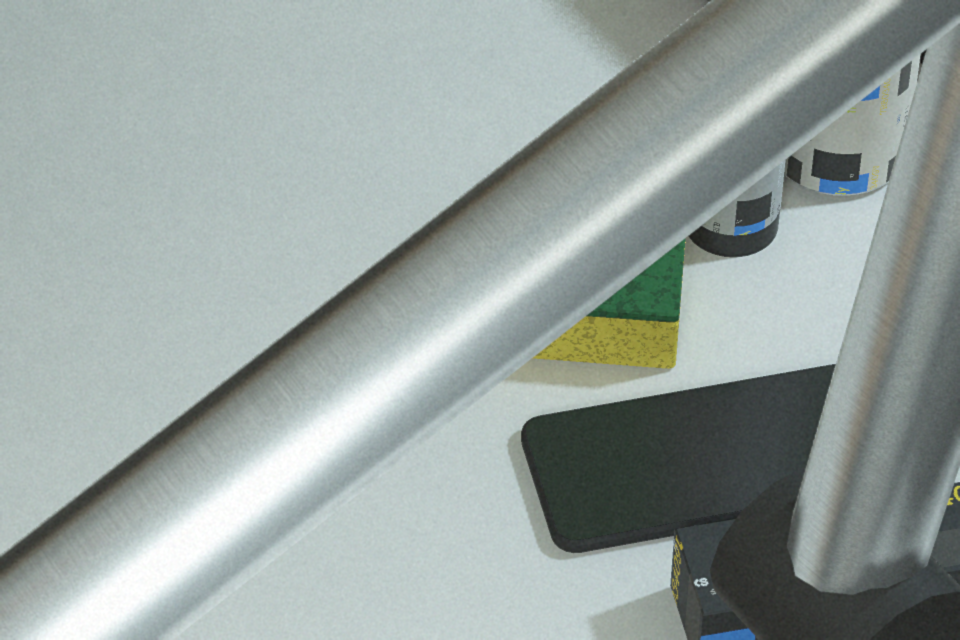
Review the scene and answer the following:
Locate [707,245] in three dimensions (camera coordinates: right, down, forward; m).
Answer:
(0.105, -0.034, 1.679)

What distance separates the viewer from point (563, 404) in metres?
1.62

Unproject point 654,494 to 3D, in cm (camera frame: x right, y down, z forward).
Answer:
(7.6, 7.6, 157.4)

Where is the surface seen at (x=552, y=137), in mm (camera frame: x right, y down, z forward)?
(22, -55, 1094)

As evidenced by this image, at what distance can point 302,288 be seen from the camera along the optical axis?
1.66m

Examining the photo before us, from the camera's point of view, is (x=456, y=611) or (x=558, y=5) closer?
(x=456, y=611)

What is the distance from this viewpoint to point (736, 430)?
62.93 inches

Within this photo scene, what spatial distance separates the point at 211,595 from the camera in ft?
3.56

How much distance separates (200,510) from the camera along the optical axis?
1.07m

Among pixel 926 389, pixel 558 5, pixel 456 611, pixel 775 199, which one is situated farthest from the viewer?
pixel 558 5

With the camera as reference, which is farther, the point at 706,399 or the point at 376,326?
the point at 706,399

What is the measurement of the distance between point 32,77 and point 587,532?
1.275ft

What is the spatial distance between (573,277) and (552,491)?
0.50m

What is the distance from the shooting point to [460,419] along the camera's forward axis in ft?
5.29

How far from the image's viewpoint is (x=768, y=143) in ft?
3.58

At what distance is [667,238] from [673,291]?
0.52 metres

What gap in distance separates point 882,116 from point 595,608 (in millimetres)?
284

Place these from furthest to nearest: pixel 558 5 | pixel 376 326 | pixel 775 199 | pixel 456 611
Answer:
pixel 558 5 → pixel 775 199 → pixel 456 611 → pixel 376 326

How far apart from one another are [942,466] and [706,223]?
0.41 m

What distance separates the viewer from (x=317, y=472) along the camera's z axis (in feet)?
3.53

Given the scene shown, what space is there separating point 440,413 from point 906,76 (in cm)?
62.3

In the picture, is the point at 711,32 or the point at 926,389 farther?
the point at 926,389

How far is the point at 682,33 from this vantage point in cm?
109.8
